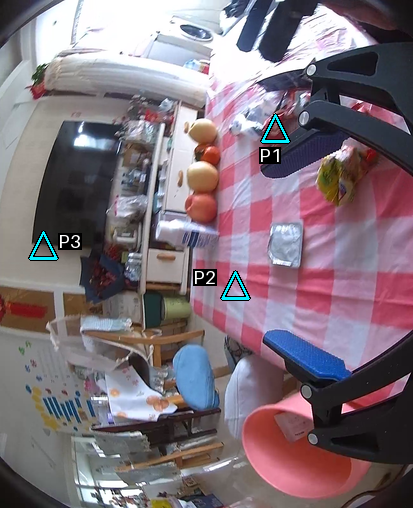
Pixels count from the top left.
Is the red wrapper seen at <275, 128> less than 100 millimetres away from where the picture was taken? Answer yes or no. No
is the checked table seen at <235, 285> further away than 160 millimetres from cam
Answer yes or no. Yes
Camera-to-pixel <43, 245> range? 1231 millimetres
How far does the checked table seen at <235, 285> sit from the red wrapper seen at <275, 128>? 297 millimetres
